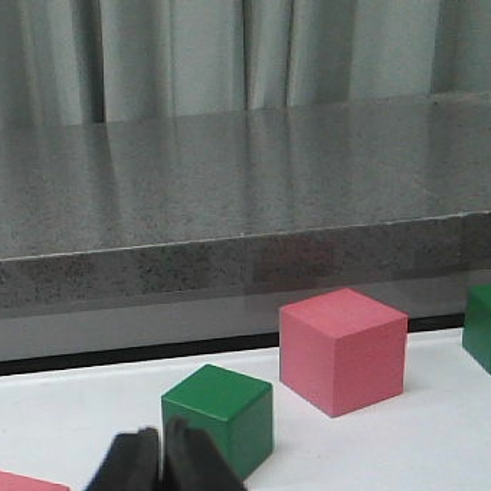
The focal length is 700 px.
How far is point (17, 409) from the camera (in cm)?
51.0
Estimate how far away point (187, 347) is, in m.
0.57
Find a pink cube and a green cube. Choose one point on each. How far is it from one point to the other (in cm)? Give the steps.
Pink cube: pixel (341, 339), depth ≈ 44.8 cm
Green cube: pixel (226, 403), depth ≈ 40.3 cm
Offset across the image ≈ 8.5 cm
Depth offset = 44.8 - 40.3 = 4.5 cm
Total distance = √(offset across the image² + depth offset²) = √(8.5² + 4.5²) = 9.6 cm
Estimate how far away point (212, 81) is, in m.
1.11
